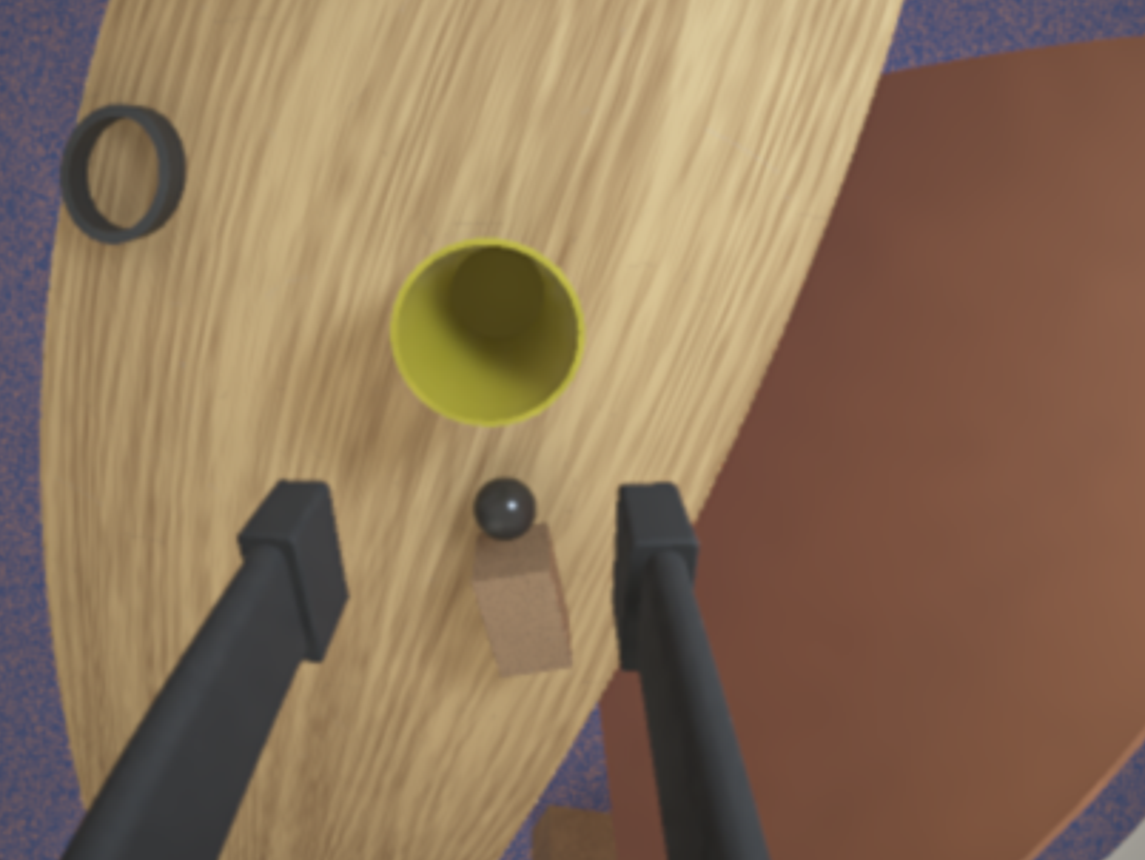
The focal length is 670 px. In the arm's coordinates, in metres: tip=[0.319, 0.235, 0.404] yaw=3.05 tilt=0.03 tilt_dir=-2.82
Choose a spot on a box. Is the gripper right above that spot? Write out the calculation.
Box: at (522, 602)
Where the gripper would land: (514, 265)
Error right in the image: about 0.003 m
Error up in the image: about -0.203 m
Image right, in the arm's axes = (cos(yaw), sin(yaw)) = (cos(3.05), sin(3.05)) = (-0.996, 0.091)
Image up, in the arm's axes = (-sin(yaw), cos(yaw)) = (-0.091, -0.996)
Move = error right * image right + error up * image up = 0.003 * (-0.996, 0.091) + (-0.203) * (-0.091, -0.996) = (0.015, 0.202) m
New position = tip + move = (0.319, 0.235) + (0.015, 0.202) = (0.334, 0.437) m
Length of the move = sqrt(0.015^2 + 0.202^2) = 0.203 m
Lined up (within 0.02 m)? 0.203 >= 0.02, so no
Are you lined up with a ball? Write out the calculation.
Ball: at (505, 508)
Where the gripper would land: (514, 265)
Error right in the image: about -0.008 m
Error up in the image: about -0.145 m
Image right, in the arm's axes = (cos(yaw), sin(yaw)) = (cos(3.05), sin(3.05)) = (-0.996, 0.091)
Image up, in the arm's axes = (-sin(yaw), cos(yaw)) = (-0.091, -0.996)
Move = error right * image right + error up * image up = -0.008 * (-0.996, 0.091) + (-0.145) * (-0.091, -0.996) = (0.021, 0.144) m
New position = tip + move = (0.319, 0.235) + (0.021, 0.144) = (0.340, 0.379) m
Length of the move = sqrt(0.021^2 + 0.144^2) = 0.146 m
Lined up (within 0.02 m)? 0.146 >= 0.02, so no
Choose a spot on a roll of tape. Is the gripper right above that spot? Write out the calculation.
Roll of tape: at (81, 160)
Where the gripper would land: (514, 265)
Error right in the image: about -0.294 m
Error up in the image: about 0.088 m
Image right, in the arm's axes = (cos(yaw), sin(yaw)) = (cos(3.05), sin(3.05)) = (-0.996, 0.091)
Image up, in the arm's axes = (-sin(yaw), cos(yaw)) = (-0.091, -0.996)
Move = error right * image right + error up * image up = -0.294 * (-0.996, 0.091) + 0.088 * (-0.091, -0.996) = (0.285, -0.114) m
New position = tip + move = (0.319, 0.235) + (0.285, -0.114) = (0.604, 0.121) m
Length of the move = sqrt(0.285^2 + (-0.114)^2) = 0.307 m
Lined up (within 0.02 m)? 0.307 >= 0.02, so no
